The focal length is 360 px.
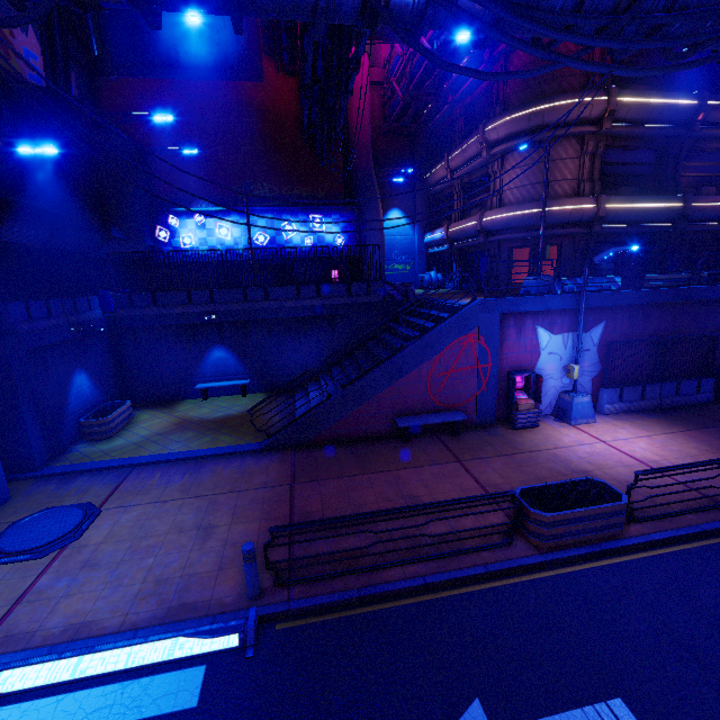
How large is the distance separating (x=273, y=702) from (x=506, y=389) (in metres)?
11.3

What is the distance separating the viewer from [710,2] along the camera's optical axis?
7203mm

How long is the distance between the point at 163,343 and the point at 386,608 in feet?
49.9

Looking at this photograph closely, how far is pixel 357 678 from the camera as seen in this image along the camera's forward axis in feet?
17.5

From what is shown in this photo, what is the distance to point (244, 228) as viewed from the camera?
2234 cm

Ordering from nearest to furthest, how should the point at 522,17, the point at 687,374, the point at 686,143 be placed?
the point at 522,17
the point at 687,374
the point at 686,143

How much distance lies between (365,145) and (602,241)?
52.5 feet

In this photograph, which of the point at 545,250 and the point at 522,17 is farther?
the point at 545,250

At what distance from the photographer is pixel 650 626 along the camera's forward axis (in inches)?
233

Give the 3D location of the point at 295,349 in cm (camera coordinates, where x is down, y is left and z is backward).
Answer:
(-54, 325, -1806)

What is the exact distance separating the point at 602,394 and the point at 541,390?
3.05m

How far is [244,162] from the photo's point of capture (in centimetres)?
2220

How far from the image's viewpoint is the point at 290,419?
14609mm

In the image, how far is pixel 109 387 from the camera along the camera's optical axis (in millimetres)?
15930

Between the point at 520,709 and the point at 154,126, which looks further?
the point at 154,126

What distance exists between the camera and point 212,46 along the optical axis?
20844 millimetres

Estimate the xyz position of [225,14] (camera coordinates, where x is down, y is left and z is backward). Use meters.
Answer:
(-6.31, 2.45, -6.57)

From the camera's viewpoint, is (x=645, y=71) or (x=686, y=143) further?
(x=686, y=143)

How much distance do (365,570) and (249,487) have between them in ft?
14.6

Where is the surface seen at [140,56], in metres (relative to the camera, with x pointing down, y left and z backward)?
(-17.15, 12.44, -20.36)

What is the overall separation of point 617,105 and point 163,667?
2529 cm

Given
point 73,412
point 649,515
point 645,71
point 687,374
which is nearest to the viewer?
point 645,71

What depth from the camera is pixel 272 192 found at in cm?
2284
